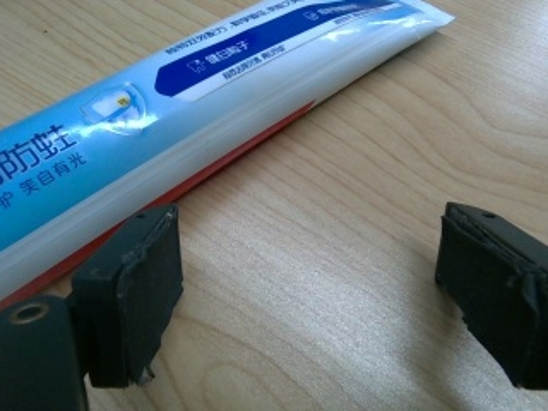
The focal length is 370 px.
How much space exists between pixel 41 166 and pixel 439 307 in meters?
0.11

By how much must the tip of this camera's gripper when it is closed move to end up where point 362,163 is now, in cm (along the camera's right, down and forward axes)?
(2.0, -2.1, 1.3)

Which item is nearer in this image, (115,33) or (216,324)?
(216,324)

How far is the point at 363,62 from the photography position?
13.3 cm

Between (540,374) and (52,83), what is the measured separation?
0.17 metres

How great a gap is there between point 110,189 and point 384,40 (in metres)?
0.11

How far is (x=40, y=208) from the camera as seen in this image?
0.08 meters

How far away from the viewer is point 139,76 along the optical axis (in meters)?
0.10

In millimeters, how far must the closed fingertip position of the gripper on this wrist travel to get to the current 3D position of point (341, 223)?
11

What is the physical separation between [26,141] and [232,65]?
0.06 m

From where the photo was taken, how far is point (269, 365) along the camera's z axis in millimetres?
95

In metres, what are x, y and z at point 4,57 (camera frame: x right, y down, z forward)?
(-0.112, -0.061, 0.154)

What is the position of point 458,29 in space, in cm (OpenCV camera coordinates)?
(7.9, -7.5, 15.8)

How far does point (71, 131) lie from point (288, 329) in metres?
0.07

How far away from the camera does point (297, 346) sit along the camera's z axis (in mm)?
97

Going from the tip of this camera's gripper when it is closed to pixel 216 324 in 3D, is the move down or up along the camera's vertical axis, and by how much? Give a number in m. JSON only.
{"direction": "down", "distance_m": 0.026}

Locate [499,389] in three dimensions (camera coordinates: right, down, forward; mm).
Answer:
(56, 46, 92)

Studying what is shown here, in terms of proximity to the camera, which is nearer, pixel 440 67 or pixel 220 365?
pixel 220 365

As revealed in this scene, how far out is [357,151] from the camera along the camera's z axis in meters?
0.13

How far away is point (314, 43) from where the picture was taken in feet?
0.40

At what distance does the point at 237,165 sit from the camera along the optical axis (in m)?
0.13

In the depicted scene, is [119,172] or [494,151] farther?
[494,151]

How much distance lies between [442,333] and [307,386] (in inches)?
1.52

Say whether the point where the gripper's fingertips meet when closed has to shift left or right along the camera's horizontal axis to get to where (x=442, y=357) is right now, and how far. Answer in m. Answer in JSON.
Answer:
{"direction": "right", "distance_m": 0.034}

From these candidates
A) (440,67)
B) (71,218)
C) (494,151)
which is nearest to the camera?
(71,218)

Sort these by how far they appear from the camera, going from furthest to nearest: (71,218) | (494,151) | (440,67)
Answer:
(440,67)
(494,151)
(71,218)

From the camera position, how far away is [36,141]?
8.6 cm
